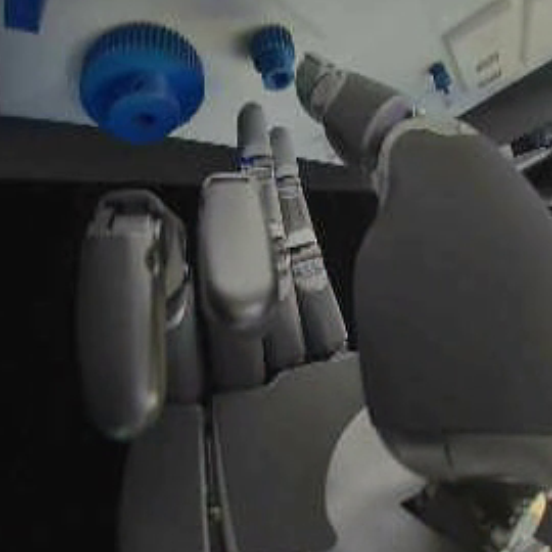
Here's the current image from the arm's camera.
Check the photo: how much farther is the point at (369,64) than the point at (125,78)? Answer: 0.045 meters.
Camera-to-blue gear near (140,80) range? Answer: 0.104 meters.
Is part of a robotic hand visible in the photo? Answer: Yes
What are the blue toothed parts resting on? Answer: A white surface
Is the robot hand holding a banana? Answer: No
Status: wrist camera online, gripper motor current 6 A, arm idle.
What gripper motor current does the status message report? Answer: 6 A
